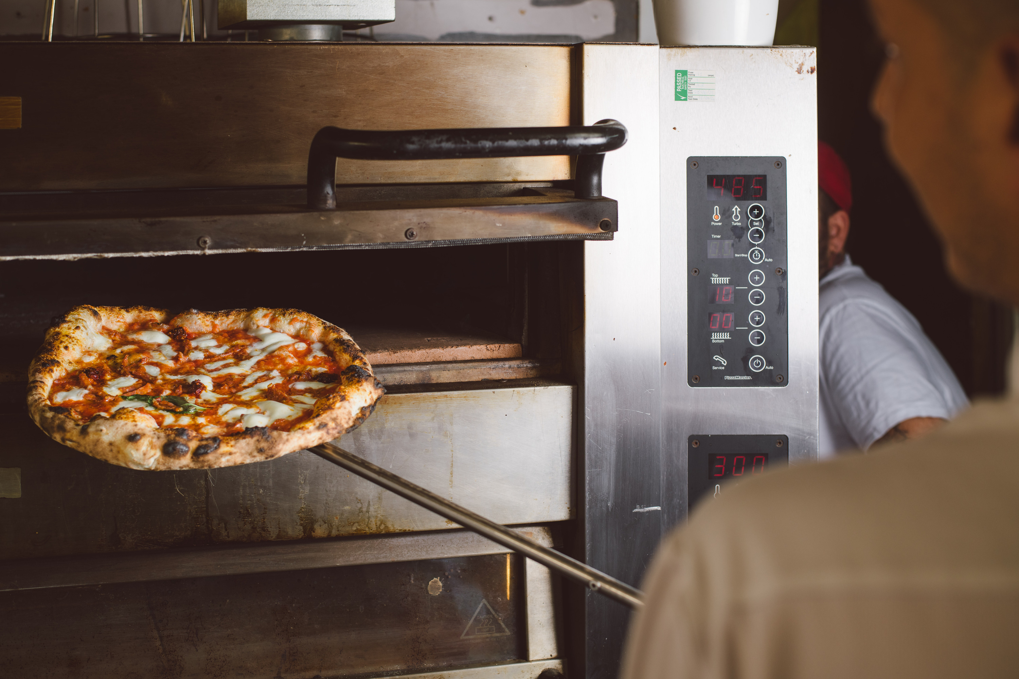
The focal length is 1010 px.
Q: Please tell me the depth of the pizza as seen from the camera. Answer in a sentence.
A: I'd estimate 98.5 cm.
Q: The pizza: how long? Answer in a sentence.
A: It measures roughly 33.8 cm.
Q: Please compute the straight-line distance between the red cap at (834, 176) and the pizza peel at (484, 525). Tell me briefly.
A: Just about 111.4 cm.
